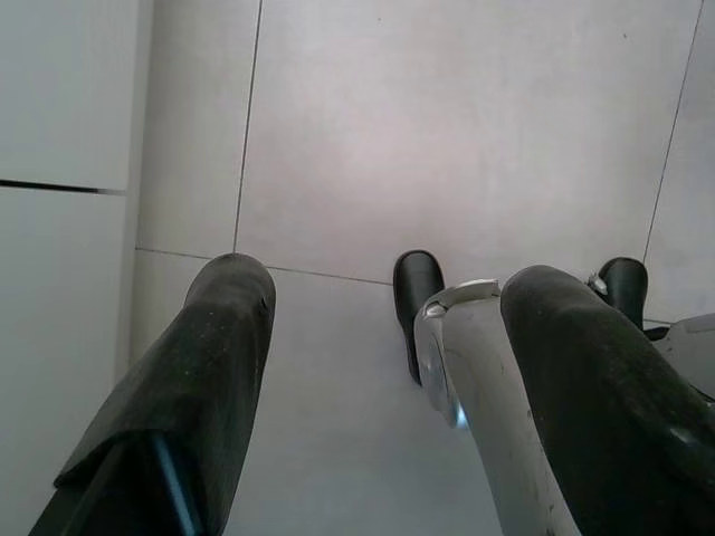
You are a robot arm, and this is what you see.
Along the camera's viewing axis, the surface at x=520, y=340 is 9.5 centimeters out.
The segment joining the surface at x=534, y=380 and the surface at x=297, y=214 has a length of 57.0 centimeters.
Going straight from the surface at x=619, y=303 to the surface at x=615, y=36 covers 35.9 centimeters.
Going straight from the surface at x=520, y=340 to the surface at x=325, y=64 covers 59.4 centimeters.
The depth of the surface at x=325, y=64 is 60.9 centimeters.
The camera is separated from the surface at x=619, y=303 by 63.1 centimeters.
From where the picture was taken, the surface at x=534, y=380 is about 8.9 centimeters away.
